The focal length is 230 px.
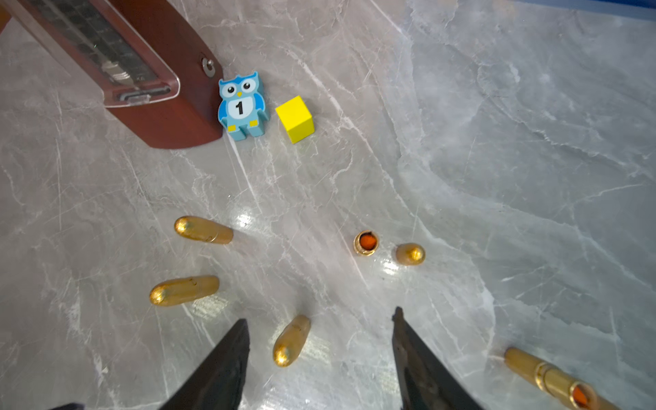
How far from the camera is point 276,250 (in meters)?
0.24

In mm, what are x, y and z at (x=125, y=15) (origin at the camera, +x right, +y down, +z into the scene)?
(-149, -131, 175)

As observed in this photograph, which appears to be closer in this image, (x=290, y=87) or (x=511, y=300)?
(x=511, y=300)

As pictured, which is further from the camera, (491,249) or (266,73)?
(266,73)

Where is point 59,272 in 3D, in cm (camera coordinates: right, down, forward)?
(-28.9, 7.5, 25.4)

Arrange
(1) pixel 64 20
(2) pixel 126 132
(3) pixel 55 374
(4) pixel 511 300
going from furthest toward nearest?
(2) pixel 126 132 > (3) pixel 55 374 > (4) pixel 511 300 > (1) pixel 64 20

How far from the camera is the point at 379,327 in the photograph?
0.696ft

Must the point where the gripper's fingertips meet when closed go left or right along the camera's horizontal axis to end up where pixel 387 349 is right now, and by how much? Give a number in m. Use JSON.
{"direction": "right", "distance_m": 0.060}

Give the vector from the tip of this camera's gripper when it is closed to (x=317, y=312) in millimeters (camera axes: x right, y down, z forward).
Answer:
(-4, 49, 125)

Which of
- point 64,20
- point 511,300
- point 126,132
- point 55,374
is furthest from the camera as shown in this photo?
point 126,132

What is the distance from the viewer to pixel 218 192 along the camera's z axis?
0.851ft

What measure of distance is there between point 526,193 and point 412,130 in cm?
12.6

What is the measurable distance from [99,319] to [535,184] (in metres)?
0.46

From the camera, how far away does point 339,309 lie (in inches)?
8.63

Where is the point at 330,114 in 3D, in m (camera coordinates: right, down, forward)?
(0.011, -0.094, 0.269)

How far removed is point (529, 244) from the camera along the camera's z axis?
0.711 ft

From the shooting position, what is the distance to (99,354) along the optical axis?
0.754 feet

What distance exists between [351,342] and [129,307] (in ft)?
0.75

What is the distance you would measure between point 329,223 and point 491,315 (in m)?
0.17

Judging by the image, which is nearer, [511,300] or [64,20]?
[64,20]

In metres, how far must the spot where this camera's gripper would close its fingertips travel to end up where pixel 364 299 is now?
0.14

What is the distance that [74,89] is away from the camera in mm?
315

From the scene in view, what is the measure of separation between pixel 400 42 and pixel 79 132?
42.4cm

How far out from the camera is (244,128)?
0.26 meters

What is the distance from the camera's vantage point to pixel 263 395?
0.683 ft

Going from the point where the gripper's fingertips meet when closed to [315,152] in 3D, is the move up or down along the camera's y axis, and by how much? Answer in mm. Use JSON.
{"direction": "up", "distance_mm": 101}

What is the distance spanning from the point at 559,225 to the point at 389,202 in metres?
0.16
